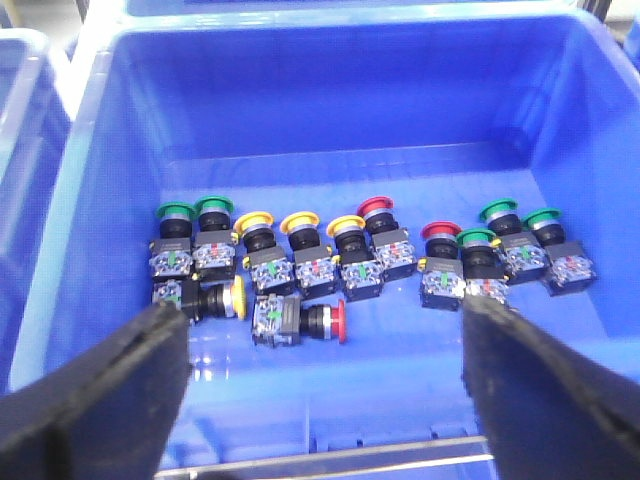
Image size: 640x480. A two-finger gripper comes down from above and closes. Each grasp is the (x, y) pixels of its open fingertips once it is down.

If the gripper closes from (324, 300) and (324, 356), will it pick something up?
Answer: Yes

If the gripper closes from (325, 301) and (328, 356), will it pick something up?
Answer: Yes

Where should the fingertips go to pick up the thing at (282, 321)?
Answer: [[245, 345], [350, 336]]

